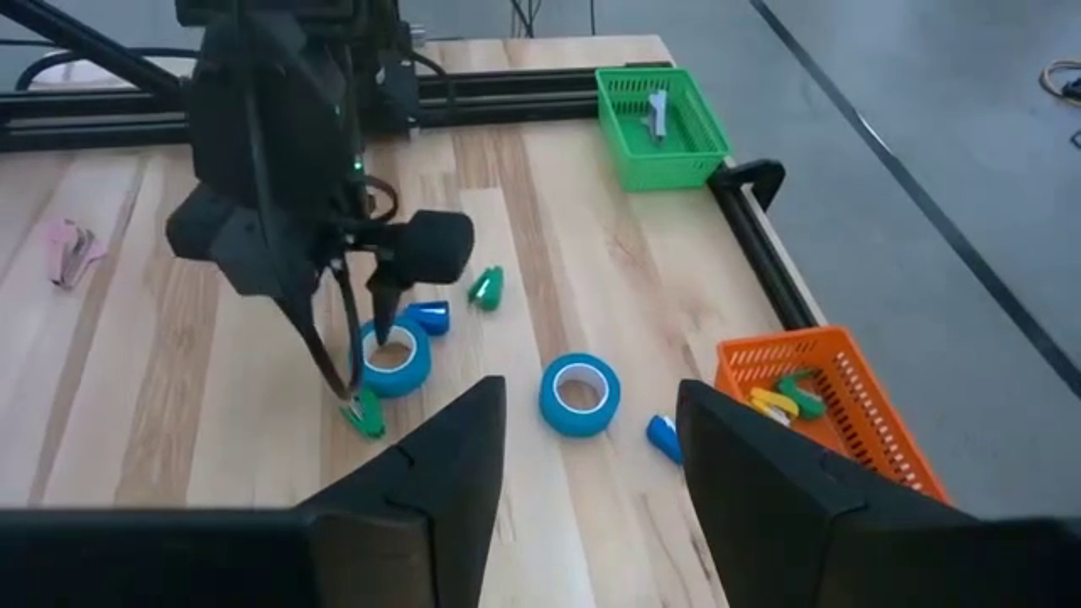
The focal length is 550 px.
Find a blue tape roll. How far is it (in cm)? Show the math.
Location: (580, 423)
Endpoints: (579, 353), (579, 436)
Apparent size = 436 - 353 = 83 px
True size: about 6.4 cm
Depth = focal length * true size / apparent size = 550 * 6.4 / 83 = 42.4 cm
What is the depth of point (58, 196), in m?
0.518
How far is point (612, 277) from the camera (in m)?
0.517
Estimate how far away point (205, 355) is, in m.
0.436
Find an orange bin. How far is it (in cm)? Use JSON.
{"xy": [862, 431], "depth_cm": 41.6}
